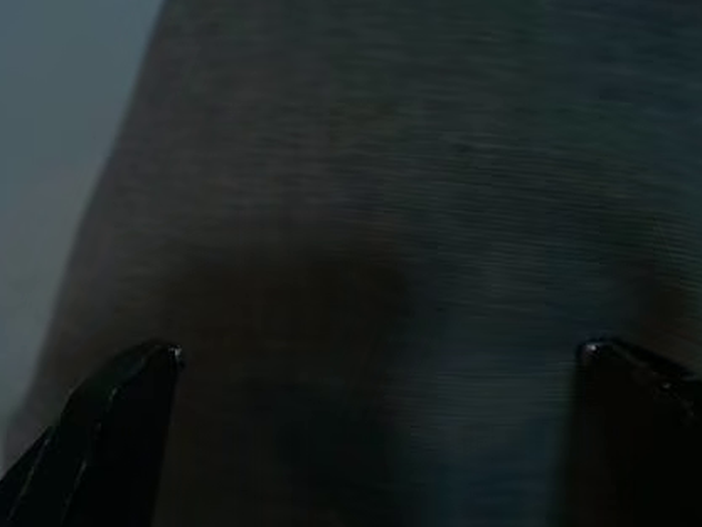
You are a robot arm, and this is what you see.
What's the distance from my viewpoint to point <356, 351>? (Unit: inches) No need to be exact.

4 inches

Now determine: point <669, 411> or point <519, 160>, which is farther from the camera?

point <519, 160>

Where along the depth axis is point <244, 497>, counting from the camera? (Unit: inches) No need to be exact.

5 inches

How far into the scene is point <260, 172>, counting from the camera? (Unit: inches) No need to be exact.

5 inches

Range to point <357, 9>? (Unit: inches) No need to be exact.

5 inches

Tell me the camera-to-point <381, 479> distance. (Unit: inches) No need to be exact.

5 inches

